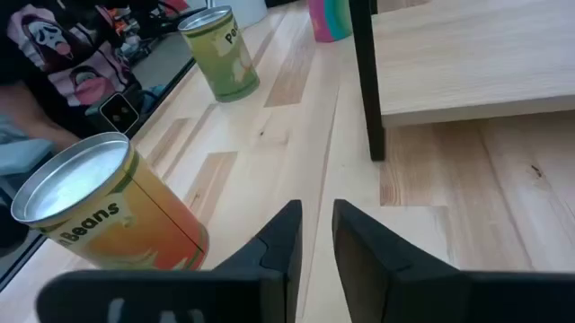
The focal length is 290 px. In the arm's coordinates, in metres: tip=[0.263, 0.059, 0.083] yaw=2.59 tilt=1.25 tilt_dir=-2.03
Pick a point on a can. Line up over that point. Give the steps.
Can: at (94, 200)
Going straight down, the gripper lands at: (353, 313)
Error right in the picture ≈ -0.112 m
Error up in the picture ≈ 0.027 m
Picture right, in the arm's axes = (cos(yaw), sin(yaw)) = (cos(2.59), sin(2.59)) = (-0.852, 0.524)
Picture up, in the arm's axes = (-sin(yaw), cos(yaw)) = (-0.524, -0.852)
Move = error right * picture right + error up * picture up = -0.112 * (-0.852, 0.524) + 0.027 * (-0.524, -0.852) = (0.081, -0.082) m
New position = tip + move = (0.263, 0.059) + (0.081, -0.082) = (0.344, -0.023) m
Length of the move = sqrt(0.081^2 + (-0.082)^2) = 0.115 m
Lined up to begin with (within 0.02 m)? 0.115 >= 0.02, so no
